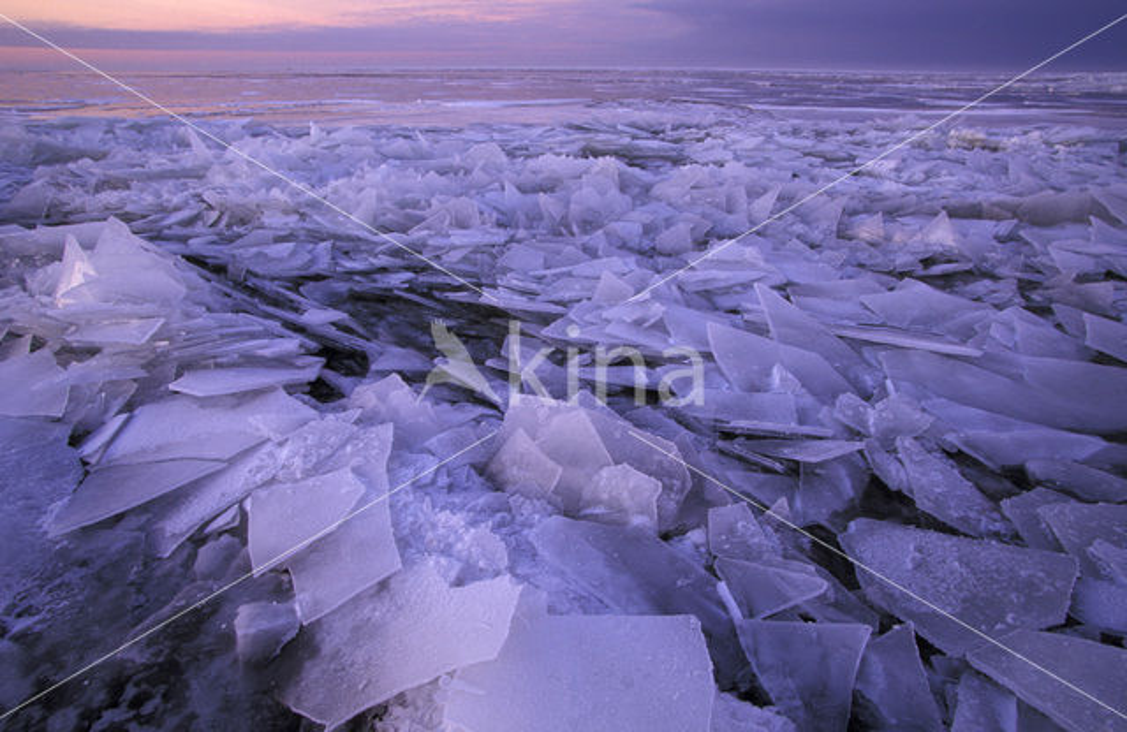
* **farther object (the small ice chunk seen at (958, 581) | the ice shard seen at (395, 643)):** small ice chunk
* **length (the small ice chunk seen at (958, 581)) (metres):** 0.5
